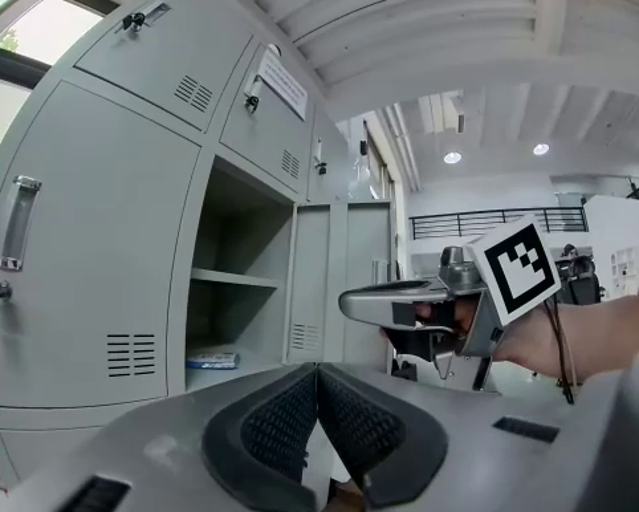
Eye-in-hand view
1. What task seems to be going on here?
Someone seems to be using hand-held grippers at an open locker, perhaps to put something in or take something out.
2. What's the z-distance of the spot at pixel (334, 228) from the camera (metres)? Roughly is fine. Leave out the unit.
0.49
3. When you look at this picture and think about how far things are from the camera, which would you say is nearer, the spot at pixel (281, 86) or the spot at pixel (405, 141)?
spot at pixel (281, 86)
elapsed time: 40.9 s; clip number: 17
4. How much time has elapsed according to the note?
The elapsed time is 40.9 s.
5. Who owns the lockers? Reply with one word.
Unknown
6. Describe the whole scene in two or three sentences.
A bank of grey metal lockers stands on the left, with one compartment open to show a shelf and a blue and white item lying inside. On the right, a person's arm holds a grey device carrying a black and white square marker, in a bright room with a white beamed ceiling and an upper-level railing. The dark textured fingers of a gripper are at the bottom of the view.
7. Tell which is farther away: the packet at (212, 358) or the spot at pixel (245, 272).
spot at pixel (245, 272)
